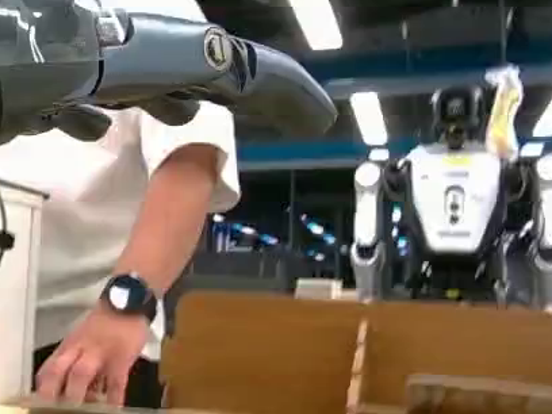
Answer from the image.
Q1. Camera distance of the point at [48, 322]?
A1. 0.764 metres

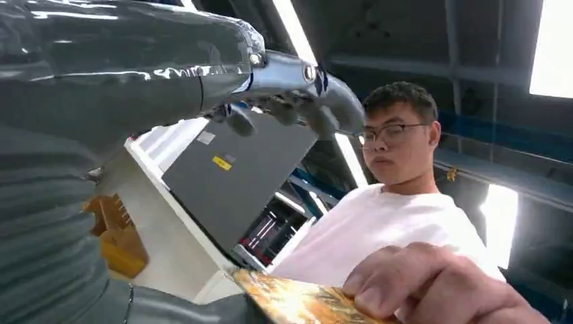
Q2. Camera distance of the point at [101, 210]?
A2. 0.734 metres

